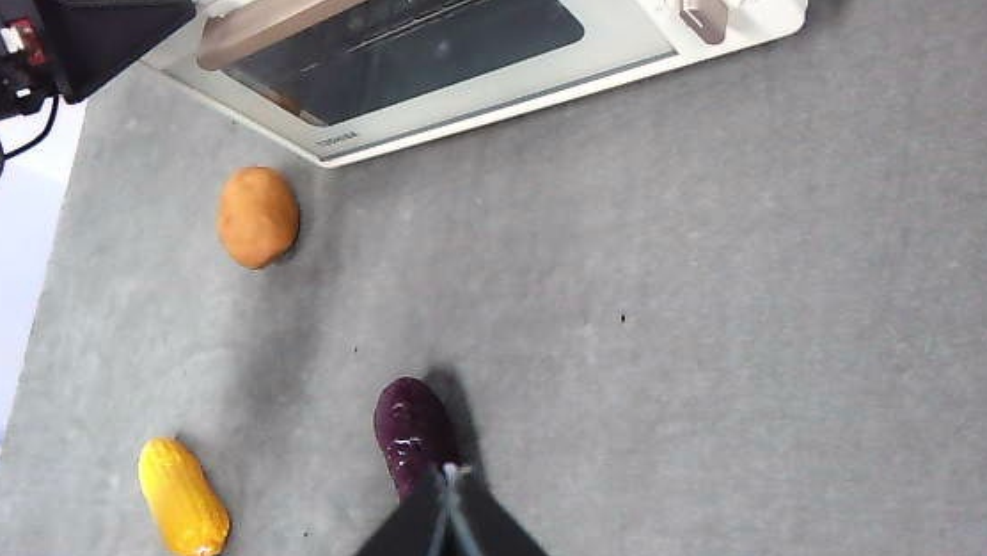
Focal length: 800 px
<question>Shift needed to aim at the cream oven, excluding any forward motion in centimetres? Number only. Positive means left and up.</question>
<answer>(-0.2, 6.5)</answer>
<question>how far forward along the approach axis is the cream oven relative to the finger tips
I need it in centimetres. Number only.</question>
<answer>36.0</answer>
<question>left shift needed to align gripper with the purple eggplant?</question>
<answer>Yep</answer>
